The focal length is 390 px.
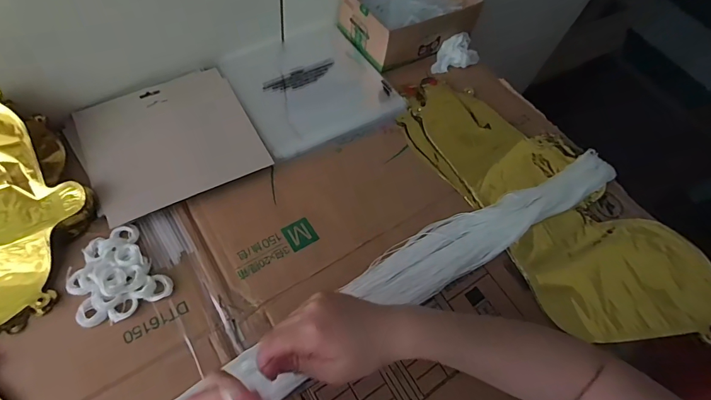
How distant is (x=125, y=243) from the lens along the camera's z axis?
40.3cm

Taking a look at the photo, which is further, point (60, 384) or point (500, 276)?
point (500, 276)

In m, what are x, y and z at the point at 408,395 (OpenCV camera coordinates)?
(0.051, 0.194, 0.392)

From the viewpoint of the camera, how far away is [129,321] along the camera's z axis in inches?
14.93

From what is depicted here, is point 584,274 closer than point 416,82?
Yes

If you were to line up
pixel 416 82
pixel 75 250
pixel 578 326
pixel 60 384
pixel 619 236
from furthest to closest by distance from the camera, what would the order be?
pixel 416 82 > pixel 619 236 > pixel 578 326 > pixel 75 250 > pixel 60 384

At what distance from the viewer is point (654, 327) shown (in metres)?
0.47

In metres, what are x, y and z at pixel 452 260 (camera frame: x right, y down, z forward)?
(0.109, 0.068, 0.448)

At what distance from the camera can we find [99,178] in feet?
1.43

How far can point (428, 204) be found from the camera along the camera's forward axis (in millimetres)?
496

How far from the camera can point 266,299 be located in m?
0.41

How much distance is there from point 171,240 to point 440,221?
313 mm

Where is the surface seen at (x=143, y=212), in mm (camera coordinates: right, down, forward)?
(-245, 14, 431)

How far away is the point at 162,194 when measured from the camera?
44.5cm

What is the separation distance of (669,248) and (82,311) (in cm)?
70.0

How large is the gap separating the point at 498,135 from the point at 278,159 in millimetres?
308

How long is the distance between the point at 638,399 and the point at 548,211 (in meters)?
0.23

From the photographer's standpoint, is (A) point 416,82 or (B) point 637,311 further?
(A) point 416,82

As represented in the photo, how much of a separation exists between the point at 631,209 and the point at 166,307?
0.60 meters

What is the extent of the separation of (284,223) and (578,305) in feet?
1.16

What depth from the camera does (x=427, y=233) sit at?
46.3 centimetres

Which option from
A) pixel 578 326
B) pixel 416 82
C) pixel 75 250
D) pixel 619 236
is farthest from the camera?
pixel 416 82

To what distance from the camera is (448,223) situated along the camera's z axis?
0.47 meters
